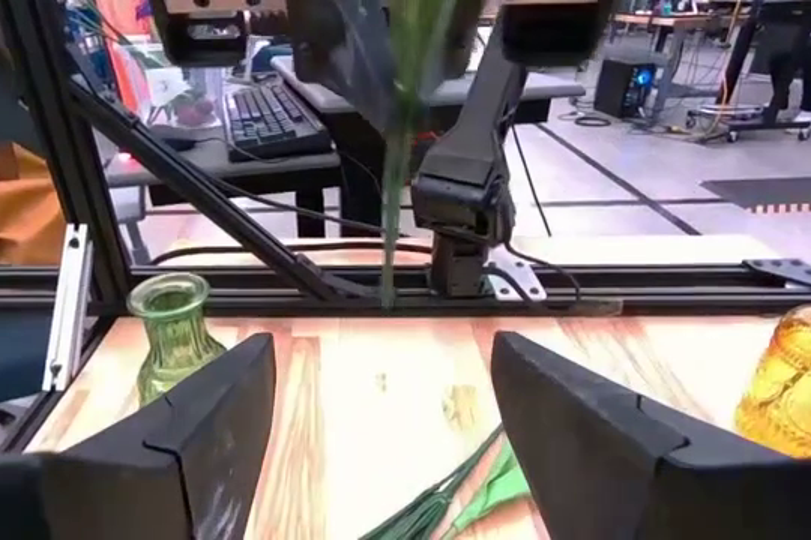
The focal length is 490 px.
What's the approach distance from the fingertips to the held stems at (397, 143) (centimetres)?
5.7

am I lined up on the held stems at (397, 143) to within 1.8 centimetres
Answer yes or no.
No

